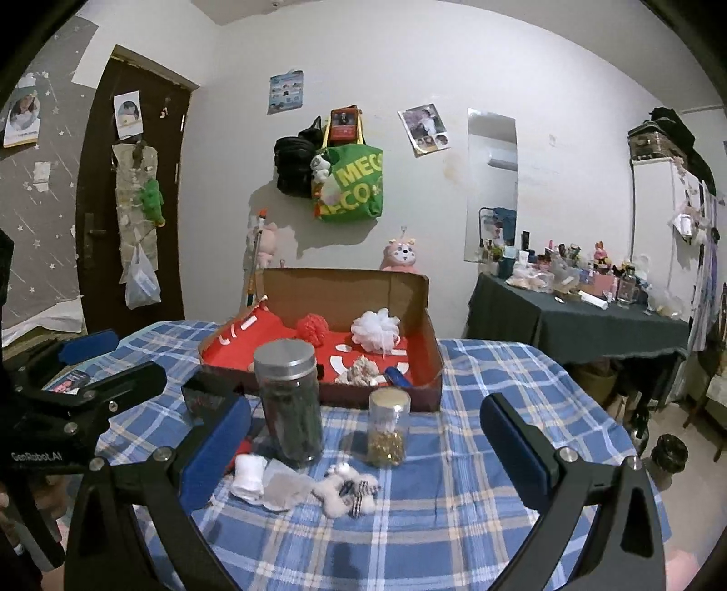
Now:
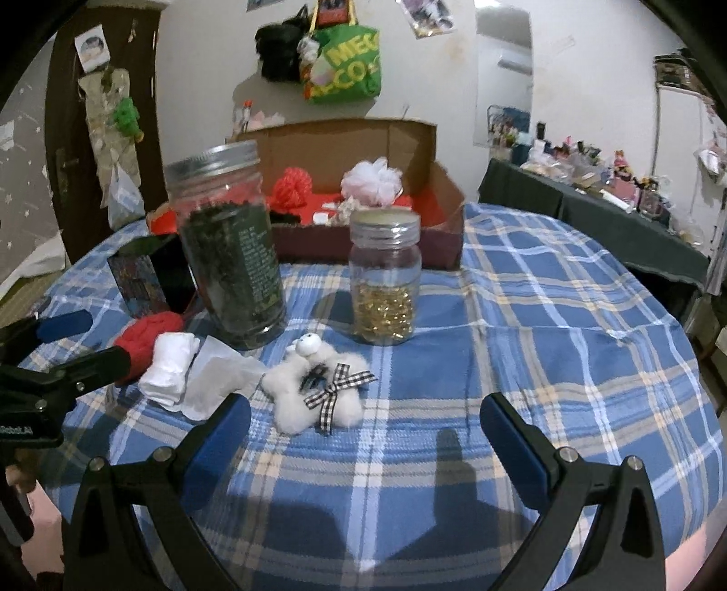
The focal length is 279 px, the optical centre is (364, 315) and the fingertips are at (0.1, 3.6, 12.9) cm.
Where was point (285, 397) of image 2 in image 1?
[331, 499]
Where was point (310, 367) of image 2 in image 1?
[343, 482]
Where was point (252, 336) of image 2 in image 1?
[303, 461]
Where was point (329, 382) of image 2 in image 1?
[356, 491]
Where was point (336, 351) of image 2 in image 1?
[358, 472]
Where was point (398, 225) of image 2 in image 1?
[398, 406]
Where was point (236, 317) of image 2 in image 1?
[295, 450]
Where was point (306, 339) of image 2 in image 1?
[341, 466]
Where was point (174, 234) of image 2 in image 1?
[234, 376]
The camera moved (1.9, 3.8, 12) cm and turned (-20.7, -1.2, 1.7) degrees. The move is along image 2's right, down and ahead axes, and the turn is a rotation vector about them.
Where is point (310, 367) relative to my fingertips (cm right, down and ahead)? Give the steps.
Match in image 1: (343, 482)
Lens distortion: significant, but it mostly cancels in the depth
Corrected for the turn = (343, 482) rotated by (20.7, 1.2, -1.7) degrees = (354, 365)
Parallax in x = 354 - 310 = 44 px
Pixels from centre = 354 - 364 = -10 px
Depth = (focal length * move right - pixels from centre * move ahead) / parallax = (279 * 1.9 - (-10) * 12) / 44 = (530.1 - (-120)) / 44 = 650.1 / 44 = 14.8 cm
Right of the camera = (x - centre x) * depth / focal length = (310 - 364) * 14.8 / 279 = -2.9 cm
Down from the camera = (y - centre y) * depth / focal length = (367 - 315) * 14.8 / 279 = 2.8 cm
Offset = (right, down, depth) - fingertips = (-2.9, 2.8, 14.8) - (0.1, 3.6, 12.9) = (-3.0, -0.8, 1.9) cm
Between the fingers? no
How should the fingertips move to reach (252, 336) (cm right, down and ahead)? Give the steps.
Match in image 1: (303, 461)
Lens distortion: significant, but it mostly cancels in the depth
Corrected for the turn = (303, 461) rotated by (20.7, 1.2, -1.7) degrees = (318, 350)
Parallax in x = 318 - 252 = 66 px
Pixels from centre = 318 - 364 = -46 px
Depth = (focal length * move right - pixels from centre * move ahead) / parallax = (279 * 1.9 - (-46) * 12) / 66 = (530.1 - (-552)) / 66 = 1082.1 / 66 = 16.4 cm
Right of the camera ~ -7.0 cm
Down from the camera ~ 1.3 cm
Offset = (right, down, depth) - fingertips = (-7.0, 1.3, 16.4) - (0.1, 3.6, 12.9) = (-7.1, -2.3, 3.5) cm
Between the fingers? no
